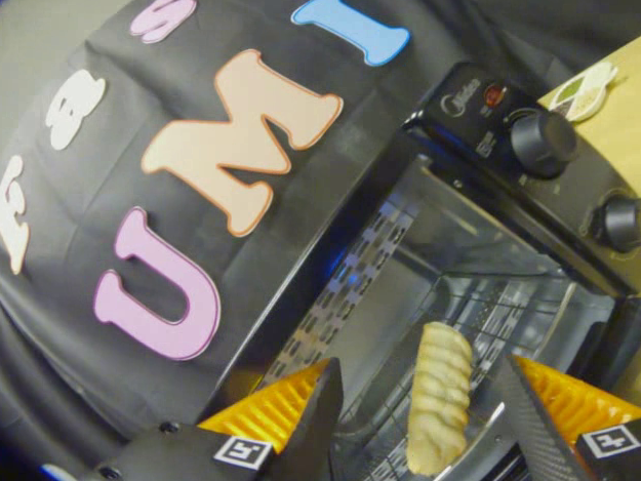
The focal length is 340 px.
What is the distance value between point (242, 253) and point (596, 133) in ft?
1.92

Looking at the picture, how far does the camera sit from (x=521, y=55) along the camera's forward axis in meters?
0.65

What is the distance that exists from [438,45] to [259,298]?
0.74m

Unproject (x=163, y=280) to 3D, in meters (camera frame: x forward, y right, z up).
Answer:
(0.592, -0.308, -0.086)

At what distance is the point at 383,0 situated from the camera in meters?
0.63

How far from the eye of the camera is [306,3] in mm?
627

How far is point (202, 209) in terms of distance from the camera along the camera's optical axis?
1.962ft

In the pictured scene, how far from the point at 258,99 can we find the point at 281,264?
14.43 inches

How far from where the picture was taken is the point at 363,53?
2.060 feet

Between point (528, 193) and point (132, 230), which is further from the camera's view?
point (132, 230)

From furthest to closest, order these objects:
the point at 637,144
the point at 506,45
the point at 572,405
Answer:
the point at 506,45
the point at 637,144
the point at 572,405

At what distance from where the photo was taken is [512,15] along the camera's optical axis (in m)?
0.58

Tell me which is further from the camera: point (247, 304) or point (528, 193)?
point (247, 304)

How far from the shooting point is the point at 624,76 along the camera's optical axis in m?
0.26

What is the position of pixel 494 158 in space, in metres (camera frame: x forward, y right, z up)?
(0.122, 0.071, 0.040)

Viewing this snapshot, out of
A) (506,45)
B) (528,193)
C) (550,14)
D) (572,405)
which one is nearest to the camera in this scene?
(572,405)

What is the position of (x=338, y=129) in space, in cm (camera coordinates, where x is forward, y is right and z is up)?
(61.8, 2.6, 24.4)

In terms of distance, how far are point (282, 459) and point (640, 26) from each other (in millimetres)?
1008

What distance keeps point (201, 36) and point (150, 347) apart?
767mm

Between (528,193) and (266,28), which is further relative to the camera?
(266,28)

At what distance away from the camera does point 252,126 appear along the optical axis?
0.61 meters

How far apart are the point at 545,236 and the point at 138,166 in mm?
690

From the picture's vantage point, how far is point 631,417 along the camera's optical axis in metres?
0.05
